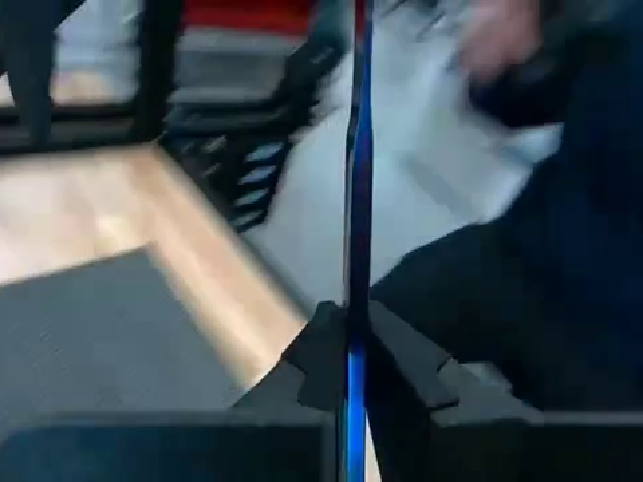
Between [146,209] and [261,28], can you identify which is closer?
[146,209]

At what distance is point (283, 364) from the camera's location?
0.071 m

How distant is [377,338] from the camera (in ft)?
0.276

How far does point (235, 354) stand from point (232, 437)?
0.321 m

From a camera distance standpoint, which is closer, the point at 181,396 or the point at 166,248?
the point at 181,396

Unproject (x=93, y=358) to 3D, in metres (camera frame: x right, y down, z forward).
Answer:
(-0.161, 0.083, 0.300)

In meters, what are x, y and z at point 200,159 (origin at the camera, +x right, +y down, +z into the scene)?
(-0.159, -0.106, 0.563)

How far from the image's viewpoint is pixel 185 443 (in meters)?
0.035

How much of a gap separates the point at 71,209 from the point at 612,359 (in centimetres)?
68.5

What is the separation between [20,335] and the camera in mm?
294

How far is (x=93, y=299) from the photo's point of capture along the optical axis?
0.335 m

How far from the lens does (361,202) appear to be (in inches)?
3.56

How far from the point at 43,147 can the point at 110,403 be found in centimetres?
29.6

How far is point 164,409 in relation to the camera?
11.42 inches

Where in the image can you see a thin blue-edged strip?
(358, 161)

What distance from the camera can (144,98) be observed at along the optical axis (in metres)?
0.473

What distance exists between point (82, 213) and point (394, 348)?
402 millimetres

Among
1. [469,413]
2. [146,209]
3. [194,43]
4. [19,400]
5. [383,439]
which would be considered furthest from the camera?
[194,43]
